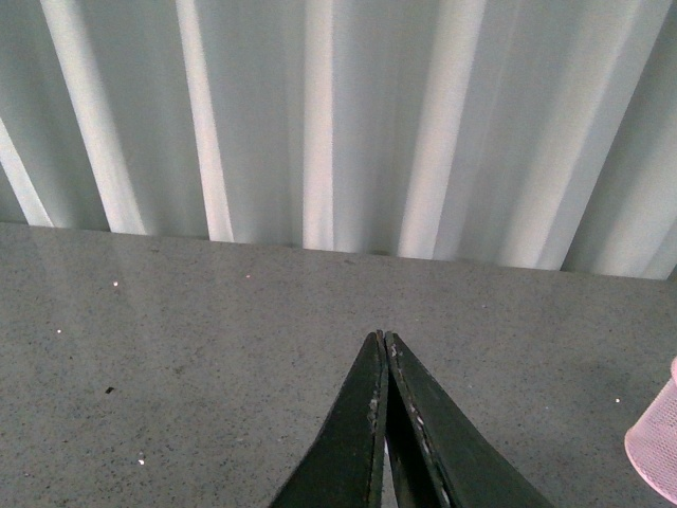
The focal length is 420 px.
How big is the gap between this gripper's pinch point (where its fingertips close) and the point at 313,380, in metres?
0.341

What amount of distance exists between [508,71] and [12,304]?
0.662m

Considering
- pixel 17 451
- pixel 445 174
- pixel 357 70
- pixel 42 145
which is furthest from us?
pixel 42 145

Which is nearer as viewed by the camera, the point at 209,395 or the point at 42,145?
the point at 209,395

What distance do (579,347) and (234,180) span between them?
1.604 ft

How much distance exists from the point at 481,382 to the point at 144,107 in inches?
21.50

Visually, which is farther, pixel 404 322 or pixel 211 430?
pixel 404 322

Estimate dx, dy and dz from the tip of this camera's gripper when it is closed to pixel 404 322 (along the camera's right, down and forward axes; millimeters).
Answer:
(71, 54, 410)

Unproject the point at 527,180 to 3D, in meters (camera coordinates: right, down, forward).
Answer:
(0.264, -0.111, 0.587)

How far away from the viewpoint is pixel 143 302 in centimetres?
51.8

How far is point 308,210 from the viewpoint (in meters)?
0.612

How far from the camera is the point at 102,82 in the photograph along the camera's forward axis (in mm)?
526

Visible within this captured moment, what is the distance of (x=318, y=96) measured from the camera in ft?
1.677

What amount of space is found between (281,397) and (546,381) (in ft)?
0.905

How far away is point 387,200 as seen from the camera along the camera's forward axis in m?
0.627

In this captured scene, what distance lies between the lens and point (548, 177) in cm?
56.0

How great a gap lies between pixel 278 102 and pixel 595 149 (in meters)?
0.409

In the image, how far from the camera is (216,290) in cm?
54.5

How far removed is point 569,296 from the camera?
1.883ft

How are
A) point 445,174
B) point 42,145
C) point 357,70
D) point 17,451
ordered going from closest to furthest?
point 17,451, point 357,70, point 445,174, point 42,145

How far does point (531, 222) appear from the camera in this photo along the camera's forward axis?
23.78 inches

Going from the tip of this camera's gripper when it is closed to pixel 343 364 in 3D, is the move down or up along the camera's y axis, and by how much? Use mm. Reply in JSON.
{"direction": "down", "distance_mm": 89}

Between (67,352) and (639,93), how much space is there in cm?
73.0

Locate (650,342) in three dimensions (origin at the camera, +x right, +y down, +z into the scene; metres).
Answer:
(0.376, 0.099, 0.504)

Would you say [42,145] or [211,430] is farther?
[42,145]

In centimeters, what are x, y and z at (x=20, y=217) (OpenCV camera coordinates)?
(-51.0, -6.8, 67.1)

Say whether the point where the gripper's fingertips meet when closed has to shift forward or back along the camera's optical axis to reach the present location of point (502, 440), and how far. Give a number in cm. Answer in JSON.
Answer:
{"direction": "forward", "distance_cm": 27.7}
